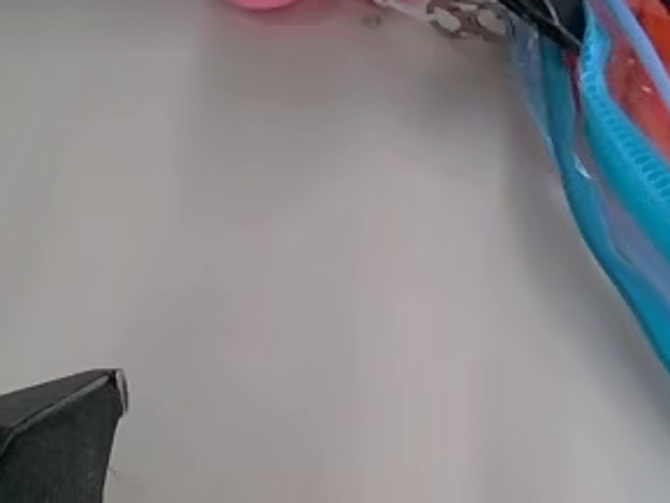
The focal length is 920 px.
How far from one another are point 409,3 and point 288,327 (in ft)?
0.419

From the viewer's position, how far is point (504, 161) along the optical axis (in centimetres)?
27.0

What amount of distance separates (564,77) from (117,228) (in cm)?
13.1

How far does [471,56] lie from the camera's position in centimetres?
29.6

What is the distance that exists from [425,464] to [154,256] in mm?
98

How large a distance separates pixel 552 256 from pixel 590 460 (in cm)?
6.0

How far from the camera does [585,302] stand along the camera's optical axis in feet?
0.776

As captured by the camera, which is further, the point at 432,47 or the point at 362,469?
the point at 432,47

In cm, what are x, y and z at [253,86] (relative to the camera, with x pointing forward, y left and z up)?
(30.1, 2.6, 5.2)

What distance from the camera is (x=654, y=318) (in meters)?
0.205

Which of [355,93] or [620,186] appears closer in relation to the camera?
[620,186]

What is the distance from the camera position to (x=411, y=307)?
0.241 m

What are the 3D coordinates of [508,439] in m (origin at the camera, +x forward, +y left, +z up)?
(0.215, -0.042, -0.045)

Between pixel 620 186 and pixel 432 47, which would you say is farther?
pixel 432 47

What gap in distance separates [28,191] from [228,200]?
0.203 feet

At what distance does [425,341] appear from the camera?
23.4cm

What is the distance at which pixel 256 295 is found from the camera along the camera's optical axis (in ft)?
0.812

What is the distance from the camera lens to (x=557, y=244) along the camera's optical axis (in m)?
0.249

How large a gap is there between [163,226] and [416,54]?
101 mm

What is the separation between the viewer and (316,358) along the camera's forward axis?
0.767 ft

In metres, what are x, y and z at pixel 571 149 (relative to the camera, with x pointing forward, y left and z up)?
(0.231, -0.060, 0.025)
